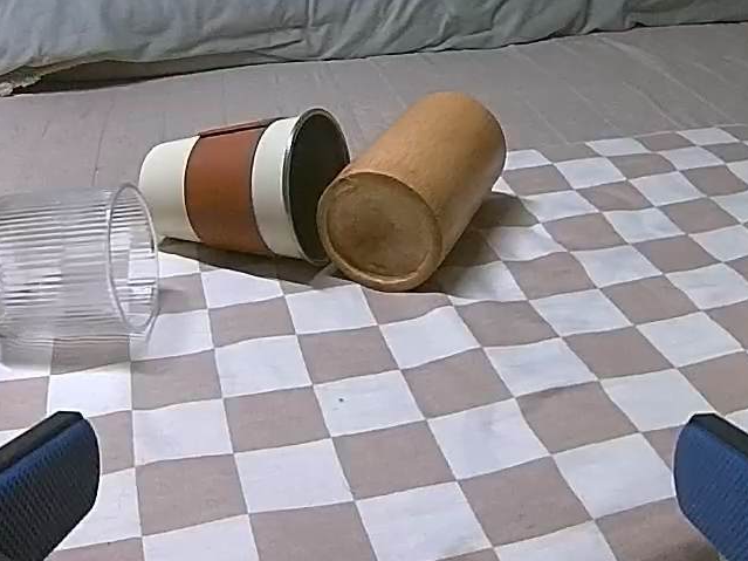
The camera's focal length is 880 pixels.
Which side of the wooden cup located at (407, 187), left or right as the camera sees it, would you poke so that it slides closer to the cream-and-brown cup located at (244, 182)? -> right
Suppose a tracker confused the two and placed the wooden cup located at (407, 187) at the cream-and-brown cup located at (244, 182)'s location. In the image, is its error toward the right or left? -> left
